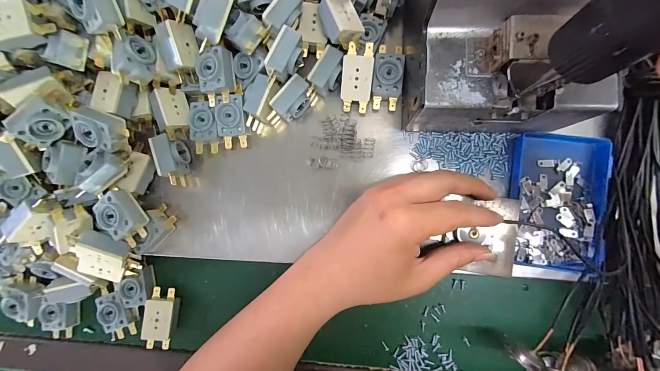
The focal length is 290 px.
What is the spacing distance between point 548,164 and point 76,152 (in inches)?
16.13

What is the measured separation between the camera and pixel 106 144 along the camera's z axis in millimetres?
241

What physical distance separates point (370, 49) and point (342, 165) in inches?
4.05

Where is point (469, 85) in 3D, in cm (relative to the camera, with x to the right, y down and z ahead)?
(9.2, -6.6, 19.3)

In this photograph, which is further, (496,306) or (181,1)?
(496,306)

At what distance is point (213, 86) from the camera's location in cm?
25.2

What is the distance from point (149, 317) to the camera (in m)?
0.284

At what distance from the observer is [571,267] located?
0.801 ft

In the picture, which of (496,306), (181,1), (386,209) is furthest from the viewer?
(496,306)

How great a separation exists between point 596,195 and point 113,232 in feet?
1.331

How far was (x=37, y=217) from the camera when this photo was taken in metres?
0.252

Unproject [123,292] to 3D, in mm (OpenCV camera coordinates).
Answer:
(-205, 107, 291)

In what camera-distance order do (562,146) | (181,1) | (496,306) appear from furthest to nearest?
1. (496,306)
2. (562,146)
3. (181,1)

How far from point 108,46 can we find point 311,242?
23.3 cm

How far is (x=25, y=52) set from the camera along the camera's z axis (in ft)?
0.756

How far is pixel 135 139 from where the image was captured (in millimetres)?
289

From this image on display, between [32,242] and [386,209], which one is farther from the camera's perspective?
[32,242]

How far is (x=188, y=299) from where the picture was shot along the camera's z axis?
0.310m

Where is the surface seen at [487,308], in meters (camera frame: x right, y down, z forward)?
(0.152, 0.119, 0.283)

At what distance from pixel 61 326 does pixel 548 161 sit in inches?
19.76

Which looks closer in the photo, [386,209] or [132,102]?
[386,209]

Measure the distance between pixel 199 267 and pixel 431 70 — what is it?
277 millimetres

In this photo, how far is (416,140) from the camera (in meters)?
0.270
